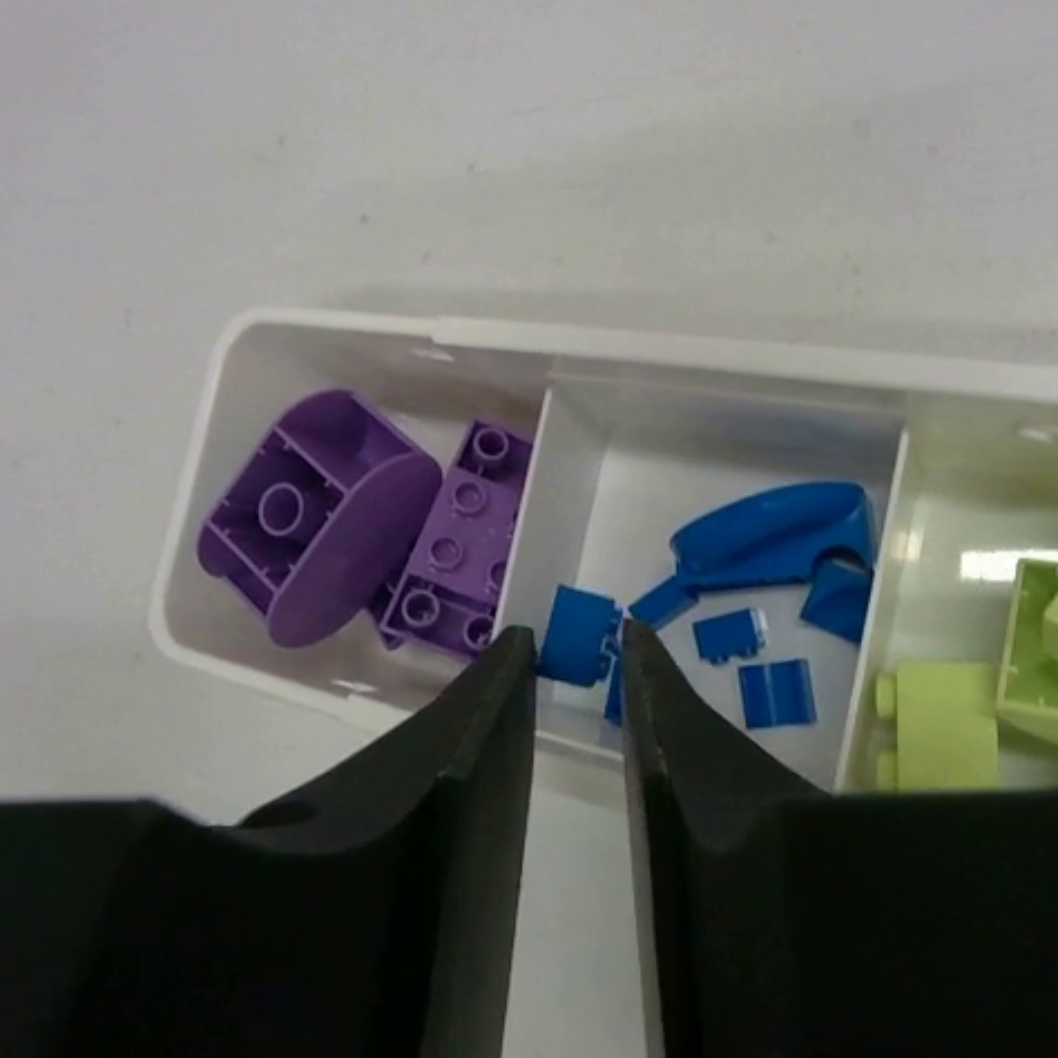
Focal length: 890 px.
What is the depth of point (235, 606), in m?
0.250
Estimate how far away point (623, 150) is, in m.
0.273
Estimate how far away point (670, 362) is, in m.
0.187
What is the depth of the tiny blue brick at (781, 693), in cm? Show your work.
True span ≈ 1.7 cm
Edges: (743, 698), (812, 690)
Span in pixels = √((812 - 743)² + (698 - 690)²) = 69 px
Depth = focal length × true span / span in pixels = 890 × 1.7 / 69 = 21.9 cm
